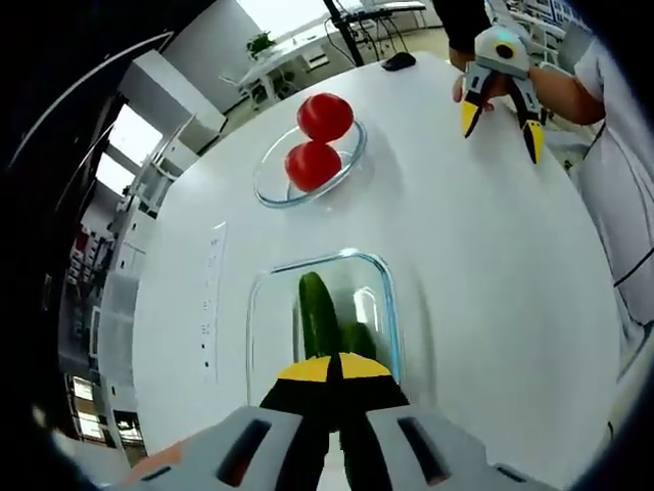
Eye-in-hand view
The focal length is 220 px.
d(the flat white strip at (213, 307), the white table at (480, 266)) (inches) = 15.3
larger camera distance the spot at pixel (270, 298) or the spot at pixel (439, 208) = spot at pixel (270, 298)
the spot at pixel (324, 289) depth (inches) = 7.1
